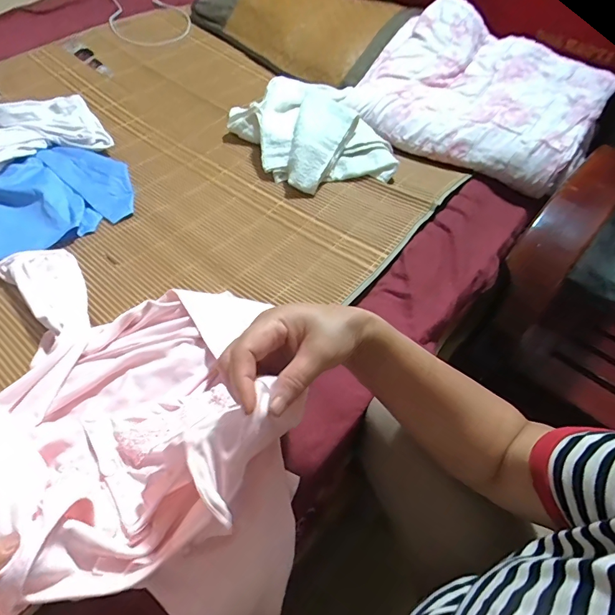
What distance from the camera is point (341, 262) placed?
24.45 inches

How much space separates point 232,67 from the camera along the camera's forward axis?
984 mm

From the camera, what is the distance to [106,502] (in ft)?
1.222

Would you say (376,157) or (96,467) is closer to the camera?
(96,467)

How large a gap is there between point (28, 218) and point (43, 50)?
0.622 metres

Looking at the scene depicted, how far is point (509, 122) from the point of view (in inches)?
27.88

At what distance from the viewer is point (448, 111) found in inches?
30.47

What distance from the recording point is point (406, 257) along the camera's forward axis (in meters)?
0.609

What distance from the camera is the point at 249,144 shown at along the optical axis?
2.665ft

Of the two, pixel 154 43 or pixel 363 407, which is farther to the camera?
pixel 154 43

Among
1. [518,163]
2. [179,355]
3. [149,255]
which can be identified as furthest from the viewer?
[518,163]

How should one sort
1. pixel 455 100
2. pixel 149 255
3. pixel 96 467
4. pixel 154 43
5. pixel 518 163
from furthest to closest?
1. pixel 154 43
2. pixel 455 100
3. pixel 518 163
4. pixel 149 255
5. pixel 96 467

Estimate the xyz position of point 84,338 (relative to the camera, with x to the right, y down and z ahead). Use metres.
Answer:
(-0.268, 0.037, 0.504)

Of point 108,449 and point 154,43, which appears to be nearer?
point 108,449

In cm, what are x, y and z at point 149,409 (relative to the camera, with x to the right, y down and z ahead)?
(-16.5, 10.6, 43.5)

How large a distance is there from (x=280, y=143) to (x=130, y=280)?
360mm

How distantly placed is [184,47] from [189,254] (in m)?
0.725

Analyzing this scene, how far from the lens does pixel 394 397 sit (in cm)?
40.3

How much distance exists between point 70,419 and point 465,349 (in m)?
0.577

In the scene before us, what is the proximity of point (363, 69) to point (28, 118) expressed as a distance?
671 mm

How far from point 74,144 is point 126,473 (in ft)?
2.086

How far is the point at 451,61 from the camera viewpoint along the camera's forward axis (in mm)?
845

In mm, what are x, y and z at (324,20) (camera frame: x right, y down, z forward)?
(45, -728, 1064)
